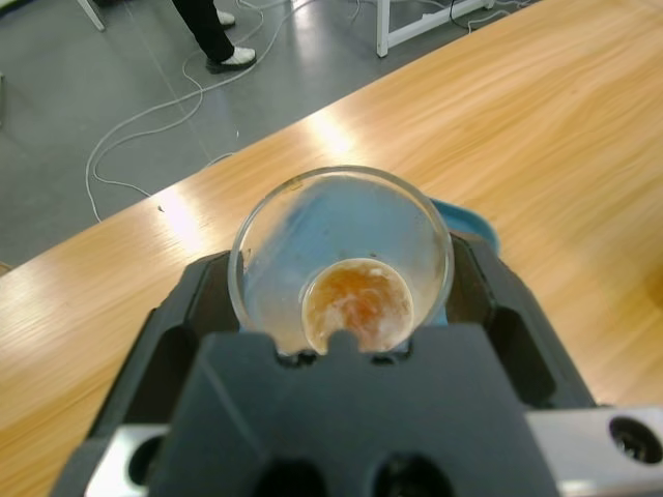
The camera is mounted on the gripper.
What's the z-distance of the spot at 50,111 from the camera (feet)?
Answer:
5.9
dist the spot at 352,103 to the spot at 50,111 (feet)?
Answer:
7.9
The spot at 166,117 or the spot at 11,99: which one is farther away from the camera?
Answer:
spot at 11,99
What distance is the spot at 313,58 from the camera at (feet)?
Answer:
5.5
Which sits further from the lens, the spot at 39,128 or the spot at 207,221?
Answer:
spot at 39,128
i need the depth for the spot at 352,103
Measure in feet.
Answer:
1.1
